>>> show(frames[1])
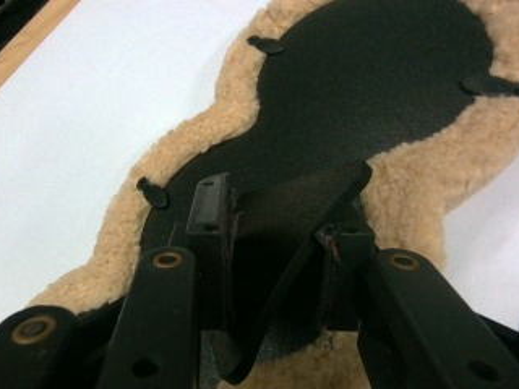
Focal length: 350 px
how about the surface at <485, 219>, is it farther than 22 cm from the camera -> No.
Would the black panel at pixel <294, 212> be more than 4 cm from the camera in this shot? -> Yes.
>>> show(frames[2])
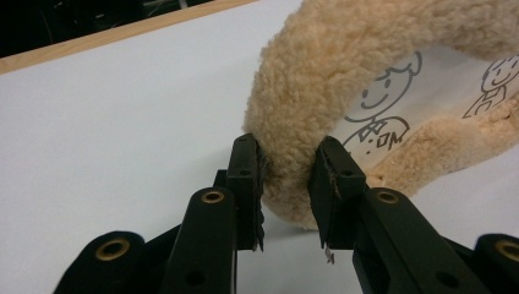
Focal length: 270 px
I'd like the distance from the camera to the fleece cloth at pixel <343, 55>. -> The fleece cloth at pixel <343, 55> sits about 8.1 cm away.
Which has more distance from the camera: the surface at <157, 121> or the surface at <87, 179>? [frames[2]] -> Farther: the surface at <157, 121>
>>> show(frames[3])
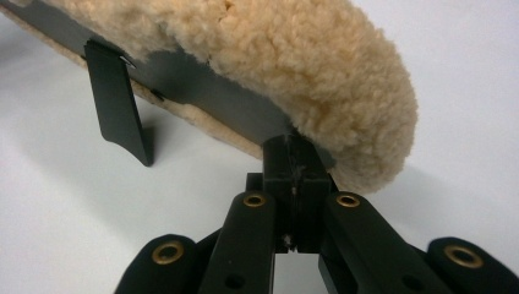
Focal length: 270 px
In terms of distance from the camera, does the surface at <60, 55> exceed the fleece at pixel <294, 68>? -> Yes.
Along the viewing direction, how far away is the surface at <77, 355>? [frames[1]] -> I'd estimate 5.8 cm.
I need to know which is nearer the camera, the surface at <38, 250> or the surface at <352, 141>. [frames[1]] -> Going with the surface at <352, 141>.
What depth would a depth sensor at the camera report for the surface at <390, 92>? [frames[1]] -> It's about 12.2 cm away.
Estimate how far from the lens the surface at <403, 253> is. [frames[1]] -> The camera is 7.6 cm from the surface at <403, 253>.
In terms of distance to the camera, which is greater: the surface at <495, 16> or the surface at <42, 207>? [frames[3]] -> The surface at <495, 16>, it's more distant.
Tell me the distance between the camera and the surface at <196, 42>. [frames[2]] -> The camera is 30.5 cm from the surface at <196, 42>.
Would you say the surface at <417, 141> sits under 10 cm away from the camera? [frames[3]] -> No.
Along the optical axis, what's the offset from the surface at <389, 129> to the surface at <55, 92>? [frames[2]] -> The surface at <55, 92> sits 13.8 cm further back.
